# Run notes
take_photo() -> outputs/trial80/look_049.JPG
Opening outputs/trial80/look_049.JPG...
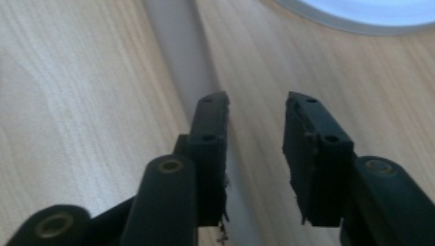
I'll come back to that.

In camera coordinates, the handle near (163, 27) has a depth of 15.5 centimetres.
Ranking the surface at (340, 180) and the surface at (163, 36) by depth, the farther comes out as the surface at (163, 36).
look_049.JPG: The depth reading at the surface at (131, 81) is 15.2 centimetres.
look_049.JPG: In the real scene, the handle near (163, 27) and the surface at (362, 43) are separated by 10.9 centimetres, point to point.
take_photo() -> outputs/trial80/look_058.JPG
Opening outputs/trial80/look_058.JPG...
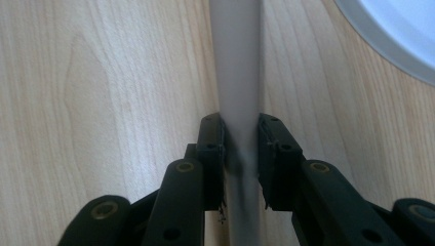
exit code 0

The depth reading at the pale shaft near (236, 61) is 8.0 centimetres.
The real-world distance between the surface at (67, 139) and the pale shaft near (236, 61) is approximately 9.1 centimetres.
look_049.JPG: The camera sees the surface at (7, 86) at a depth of 14.7 centimetres.
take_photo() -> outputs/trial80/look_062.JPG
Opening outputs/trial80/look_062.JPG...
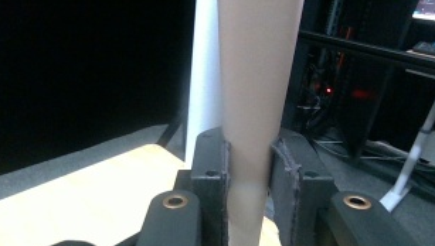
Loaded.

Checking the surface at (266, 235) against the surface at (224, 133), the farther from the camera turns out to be the surface at (266, 235).
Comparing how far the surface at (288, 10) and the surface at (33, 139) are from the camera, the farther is the surface at (33, 139).
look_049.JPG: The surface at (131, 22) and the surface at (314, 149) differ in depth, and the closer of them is the surface at (314, 149).
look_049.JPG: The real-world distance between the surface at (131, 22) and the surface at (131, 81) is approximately 3.1 centimetres.
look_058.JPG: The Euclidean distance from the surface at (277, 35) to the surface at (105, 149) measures 10.3 centimetres.
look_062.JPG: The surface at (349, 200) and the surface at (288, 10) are 4.6 centimetres apart.
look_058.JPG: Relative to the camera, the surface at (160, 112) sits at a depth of 11.0 centimetres.
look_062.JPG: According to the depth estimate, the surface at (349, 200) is 7.1 centimetres from the camera.
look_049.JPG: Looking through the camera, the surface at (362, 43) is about 16.5 centimetres away.
